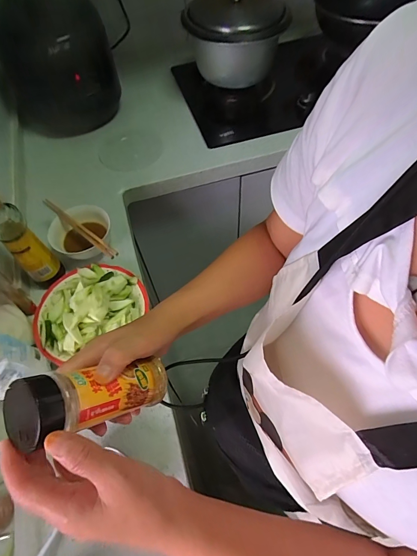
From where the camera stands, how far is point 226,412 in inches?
16.95

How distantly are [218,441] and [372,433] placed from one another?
28.2 cm

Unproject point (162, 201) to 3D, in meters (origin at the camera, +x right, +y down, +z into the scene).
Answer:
(-0.134, -0.220, 0.972)

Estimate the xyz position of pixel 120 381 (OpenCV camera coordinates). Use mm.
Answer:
(-78, 93, 286)

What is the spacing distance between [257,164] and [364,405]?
30.64 inches

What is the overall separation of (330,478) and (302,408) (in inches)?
1.96

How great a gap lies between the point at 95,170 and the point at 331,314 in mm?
774

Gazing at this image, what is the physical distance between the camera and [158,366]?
1.093 ft

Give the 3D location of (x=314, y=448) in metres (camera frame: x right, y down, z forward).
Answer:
(0.079, 0.128, 0.238)

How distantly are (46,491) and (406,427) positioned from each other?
0.767 feet

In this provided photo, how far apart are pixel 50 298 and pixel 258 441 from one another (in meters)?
0.452

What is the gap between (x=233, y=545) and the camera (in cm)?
22.1

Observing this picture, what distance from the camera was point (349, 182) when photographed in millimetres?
234

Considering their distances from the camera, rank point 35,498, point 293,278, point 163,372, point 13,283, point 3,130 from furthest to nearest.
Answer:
point 3,130
point 13,283
point 163,372
point 293,278
point 35,498

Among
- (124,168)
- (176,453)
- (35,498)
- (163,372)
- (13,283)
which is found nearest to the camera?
(35,498)

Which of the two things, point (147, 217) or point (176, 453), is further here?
point (147, 217)

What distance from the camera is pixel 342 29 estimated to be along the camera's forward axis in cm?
104.7

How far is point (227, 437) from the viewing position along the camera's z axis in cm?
42.7

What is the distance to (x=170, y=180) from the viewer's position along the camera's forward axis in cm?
85.9

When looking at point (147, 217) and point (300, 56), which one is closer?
point (147, 217)

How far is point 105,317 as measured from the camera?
58.1 centimetres

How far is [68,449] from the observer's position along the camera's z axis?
21.6 centimetres

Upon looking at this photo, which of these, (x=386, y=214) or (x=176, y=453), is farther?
(x=176, y=453)
